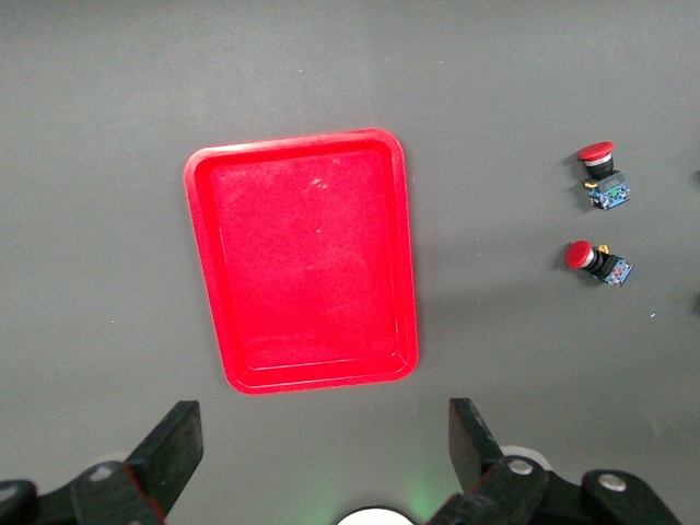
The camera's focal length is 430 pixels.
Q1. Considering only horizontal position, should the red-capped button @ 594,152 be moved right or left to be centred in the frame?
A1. left

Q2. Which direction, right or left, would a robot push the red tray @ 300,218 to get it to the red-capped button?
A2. right

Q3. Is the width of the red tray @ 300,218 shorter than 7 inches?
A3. no

